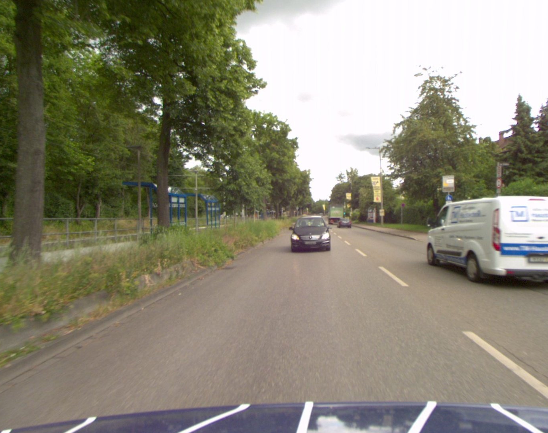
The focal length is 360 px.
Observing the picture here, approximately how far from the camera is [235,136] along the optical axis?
1580 cm

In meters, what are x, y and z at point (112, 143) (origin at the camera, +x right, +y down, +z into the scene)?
(-13.93, -6.40, 33.58)

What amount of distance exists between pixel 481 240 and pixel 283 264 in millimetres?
6841

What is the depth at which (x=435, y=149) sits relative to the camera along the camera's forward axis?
2874cm

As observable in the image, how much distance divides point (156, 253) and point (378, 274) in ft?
19.0

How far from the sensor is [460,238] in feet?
27.7

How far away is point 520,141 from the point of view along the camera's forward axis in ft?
76.3

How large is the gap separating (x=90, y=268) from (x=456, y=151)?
2925 cm

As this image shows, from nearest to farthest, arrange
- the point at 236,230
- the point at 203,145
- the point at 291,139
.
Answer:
the point at 203,145 < the point at 236,230 < the point at 291,139

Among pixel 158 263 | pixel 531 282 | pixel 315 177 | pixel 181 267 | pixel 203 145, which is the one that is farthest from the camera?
pixel 315 177

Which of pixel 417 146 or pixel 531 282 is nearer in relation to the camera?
pixel 531 282

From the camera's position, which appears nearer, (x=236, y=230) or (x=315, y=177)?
(x=236, y=230)

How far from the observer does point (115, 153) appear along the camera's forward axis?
3535cm

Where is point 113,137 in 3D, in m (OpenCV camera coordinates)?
(-15.06, -7.52, 36.66)

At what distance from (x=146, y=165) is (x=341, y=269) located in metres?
37.7

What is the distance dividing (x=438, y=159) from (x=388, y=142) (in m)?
6.64

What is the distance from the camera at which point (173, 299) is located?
7.93 metres

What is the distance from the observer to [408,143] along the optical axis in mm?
28322

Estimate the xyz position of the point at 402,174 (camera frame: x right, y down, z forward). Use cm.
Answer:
(1103, -359, 2989)

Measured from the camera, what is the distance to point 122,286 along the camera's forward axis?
7.02 metres

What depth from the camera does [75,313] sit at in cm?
567

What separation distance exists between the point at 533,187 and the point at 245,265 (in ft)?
65.9

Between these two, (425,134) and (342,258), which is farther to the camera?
(425,134)
